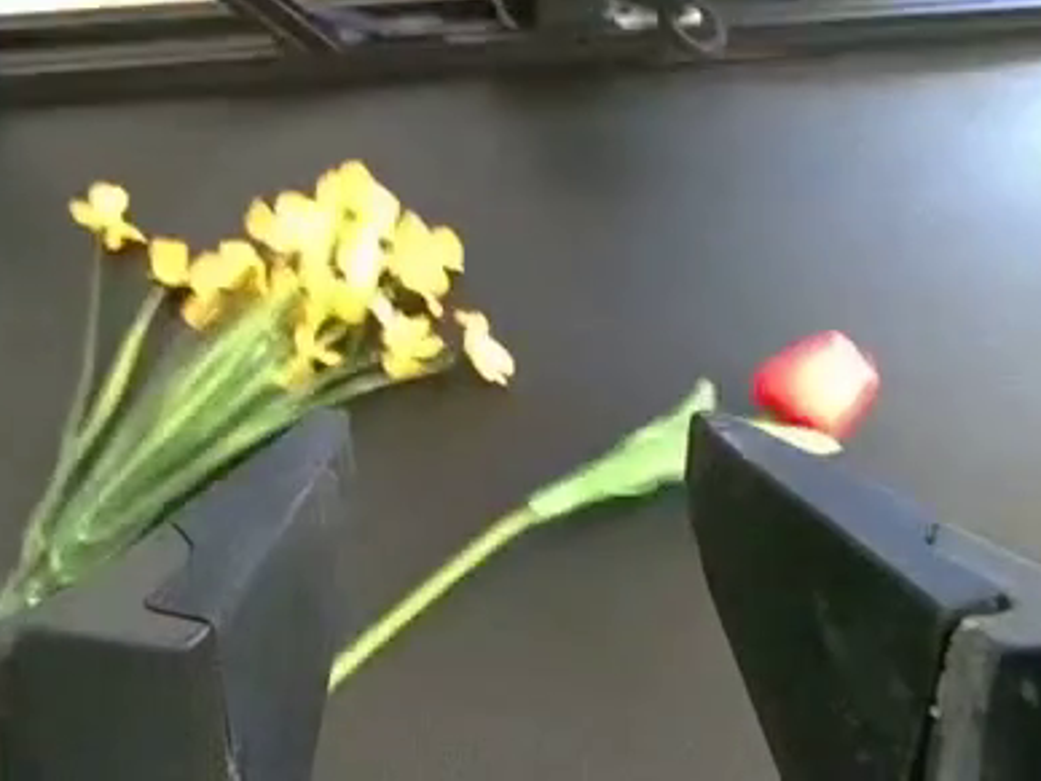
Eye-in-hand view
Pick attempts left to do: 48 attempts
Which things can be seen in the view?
A bunch of yellow flowers, a red tulip, two black gripper fingers and a dark surface.
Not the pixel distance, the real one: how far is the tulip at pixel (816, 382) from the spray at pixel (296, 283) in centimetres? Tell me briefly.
Straight line: 19.2 cm.
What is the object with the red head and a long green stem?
It is a tulip, likely artificial.
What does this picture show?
A bunch of yellow flowers and a single red flower lie on a dark surface, with two black gripper fingers reaching in from the bottom.
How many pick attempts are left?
48 attempts
